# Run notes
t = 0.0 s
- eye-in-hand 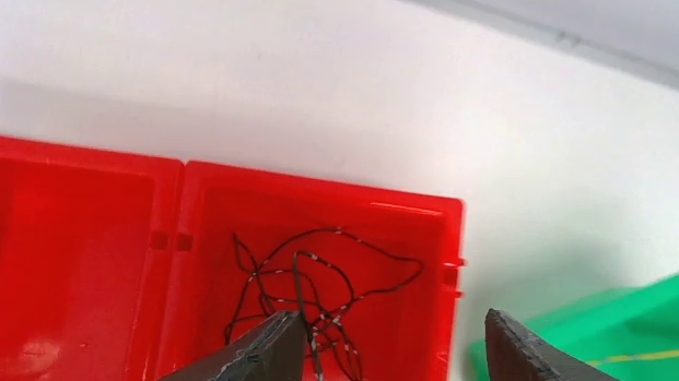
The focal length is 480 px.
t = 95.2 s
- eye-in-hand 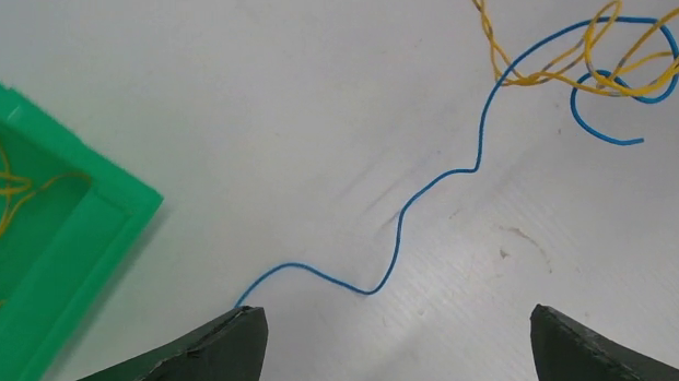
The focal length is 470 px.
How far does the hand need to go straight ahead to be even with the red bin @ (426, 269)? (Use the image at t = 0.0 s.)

About 6.0 centimetres.

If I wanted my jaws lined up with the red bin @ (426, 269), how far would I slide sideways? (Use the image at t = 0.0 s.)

Maybe 1.6 centimetres right.

